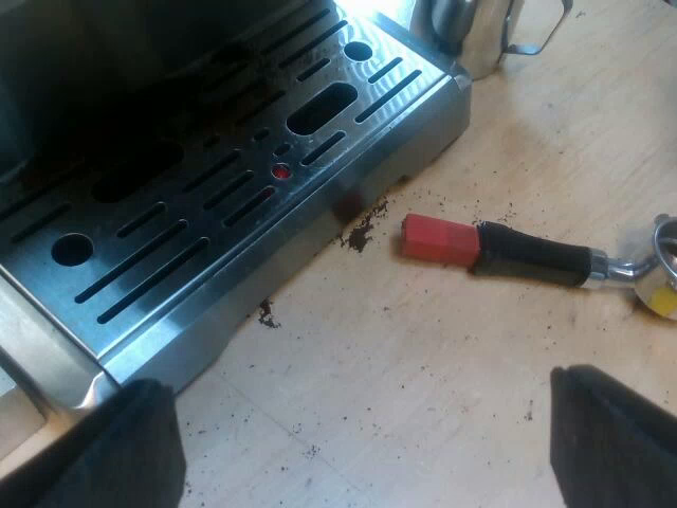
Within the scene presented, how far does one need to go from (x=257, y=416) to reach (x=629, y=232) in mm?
286

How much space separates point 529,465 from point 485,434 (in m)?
0.028

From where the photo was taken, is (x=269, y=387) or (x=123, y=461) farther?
(x=269, y=387)

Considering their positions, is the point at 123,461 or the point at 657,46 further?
the point at 657,46

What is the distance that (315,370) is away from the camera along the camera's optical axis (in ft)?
1.181

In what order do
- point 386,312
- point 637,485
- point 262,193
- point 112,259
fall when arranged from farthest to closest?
point 386,312
point 262,193
point 112,259
point 637,485

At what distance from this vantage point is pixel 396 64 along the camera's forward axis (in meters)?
0.418

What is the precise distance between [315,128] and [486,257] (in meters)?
0.129

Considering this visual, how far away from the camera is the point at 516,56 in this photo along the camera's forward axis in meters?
0.534

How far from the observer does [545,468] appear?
1.147 feet

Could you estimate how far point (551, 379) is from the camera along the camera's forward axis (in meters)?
0.371

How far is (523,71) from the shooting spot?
52.5cm

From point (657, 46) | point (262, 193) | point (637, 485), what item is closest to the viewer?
point (637, 485)

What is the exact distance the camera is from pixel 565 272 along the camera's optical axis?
398 mm

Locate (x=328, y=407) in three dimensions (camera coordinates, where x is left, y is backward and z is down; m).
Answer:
(0.010, -0.350, 0.075)

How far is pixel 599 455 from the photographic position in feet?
0.335

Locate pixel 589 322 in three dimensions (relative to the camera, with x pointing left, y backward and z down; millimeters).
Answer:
(-152, -404, 33)

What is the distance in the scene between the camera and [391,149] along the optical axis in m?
0.387

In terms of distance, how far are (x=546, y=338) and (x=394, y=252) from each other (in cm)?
10.7

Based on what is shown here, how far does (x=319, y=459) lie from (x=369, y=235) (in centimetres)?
14.8

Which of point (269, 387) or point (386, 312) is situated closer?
point (269, 387)

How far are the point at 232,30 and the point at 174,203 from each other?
134 mm

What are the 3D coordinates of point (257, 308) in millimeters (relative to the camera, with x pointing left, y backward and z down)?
(52, -375, 22)
